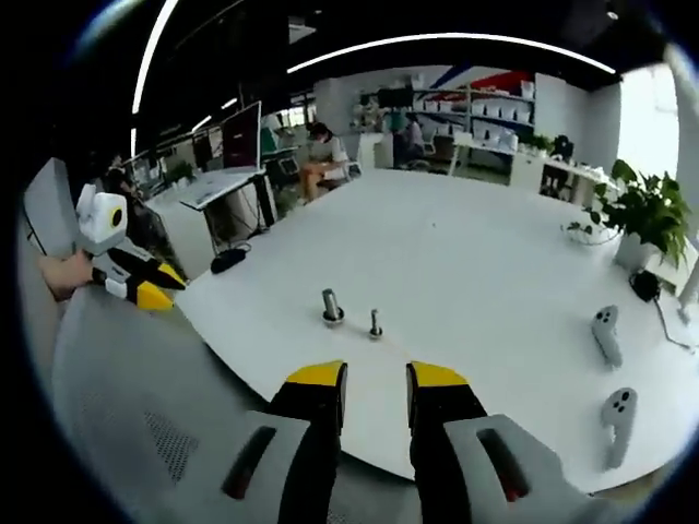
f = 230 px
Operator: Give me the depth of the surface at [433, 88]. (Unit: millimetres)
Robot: About 4158 mm.
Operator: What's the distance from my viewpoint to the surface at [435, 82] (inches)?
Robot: About 160.1 in.
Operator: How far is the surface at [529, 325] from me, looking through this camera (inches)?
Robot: About 12.7 in.
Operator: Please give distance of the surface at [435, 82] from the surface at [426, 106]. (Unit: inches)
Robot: About 27.8 in.
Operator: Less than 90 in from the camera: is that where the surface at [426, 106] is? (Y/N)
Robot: N.
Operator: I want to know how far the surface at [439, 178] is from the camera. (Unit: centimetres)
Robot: About 105.9 cm.
